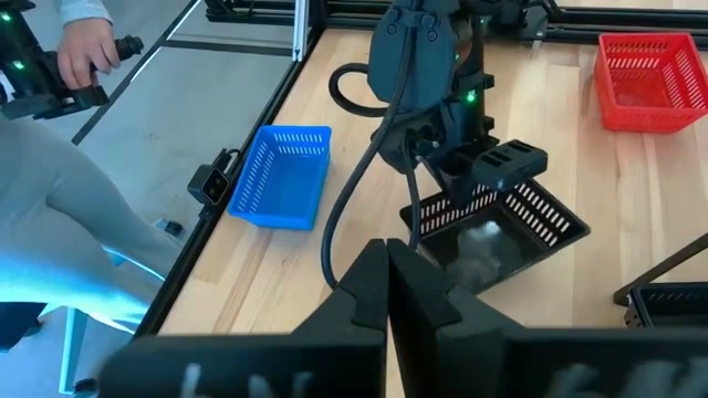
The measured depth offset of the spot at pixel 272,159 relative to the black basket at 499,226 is 11.4 cm.
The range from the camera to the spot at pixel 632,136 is 49.8 cm.
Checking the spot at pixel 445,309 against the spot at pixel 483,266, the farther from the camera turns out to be the spot at pixel 483,266.
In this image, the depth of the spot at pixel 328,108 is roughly 61.8 cm.
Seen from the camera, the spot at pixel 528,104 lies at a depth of 55.5 cm.
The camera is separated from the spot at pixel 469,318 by 6.1 cm.
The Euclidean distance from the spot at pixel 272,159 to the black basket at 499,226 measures 34.2 cm.
